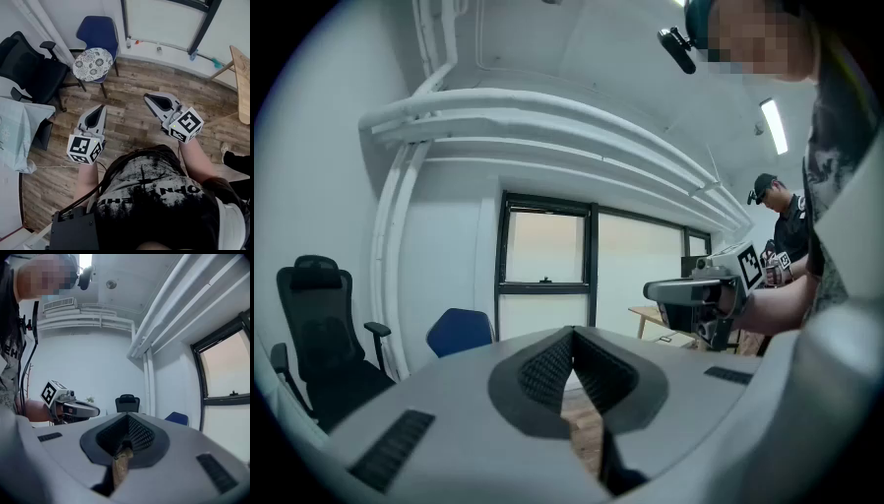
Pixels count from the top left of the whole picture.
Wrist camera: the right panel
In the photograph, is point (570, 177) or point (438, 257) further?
point (570, 177)

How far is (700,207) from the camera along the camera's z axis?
167.3 centimetres

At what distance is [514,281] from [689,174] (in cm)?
204.3

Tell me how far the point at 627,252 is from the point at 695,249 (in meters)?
1.478

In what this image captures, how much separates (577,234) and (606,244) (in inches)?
13.63

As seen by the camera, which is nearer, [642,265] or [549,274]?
[549,274]

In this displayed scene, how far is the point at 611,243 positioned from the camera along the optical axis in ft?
5.268

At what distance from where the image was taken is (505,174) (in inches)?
41.37

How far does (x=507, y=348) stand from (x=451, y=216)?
123.8 cm

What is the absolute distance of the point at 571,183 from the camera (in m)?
1.203

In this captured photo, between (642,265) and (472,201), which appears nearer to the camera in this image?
(472,201)

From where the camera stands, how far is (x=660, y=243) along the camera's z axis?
6.021ft

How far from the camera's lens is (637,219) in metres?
1.741

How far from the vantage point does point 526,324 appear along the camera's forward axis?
1.294 metres

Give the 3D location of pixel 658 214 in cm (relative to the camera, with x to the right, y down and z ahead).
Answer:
(111.2, -46.5, 165.5)

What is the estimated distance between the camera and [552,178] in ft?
3.802

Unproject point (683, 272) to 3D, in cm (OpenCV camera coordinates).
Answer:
(105.9, 19.2, 117.5)
